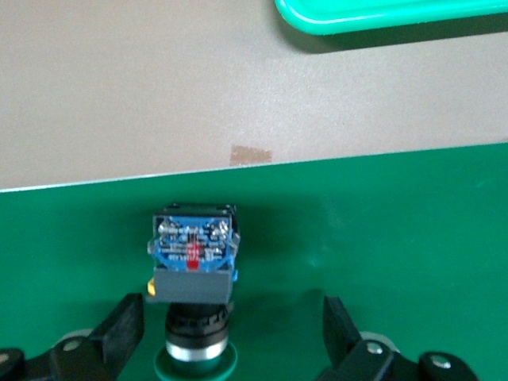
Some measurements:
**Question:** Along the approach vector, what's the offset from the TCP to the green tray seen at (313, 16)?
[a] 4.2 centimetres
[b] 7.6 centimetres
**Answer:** a

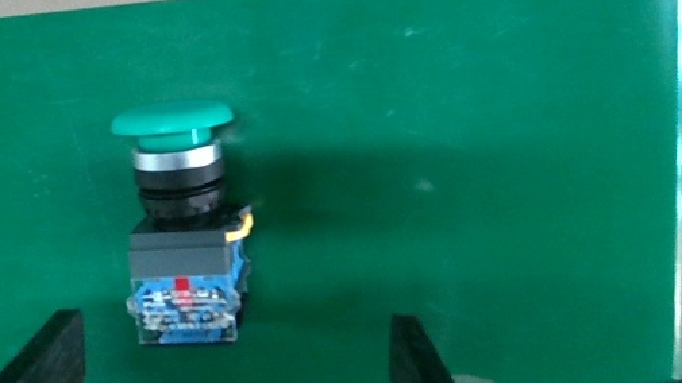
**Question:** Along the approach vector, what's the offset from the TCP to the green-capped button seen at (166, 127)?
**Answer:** 0.6 centimetres

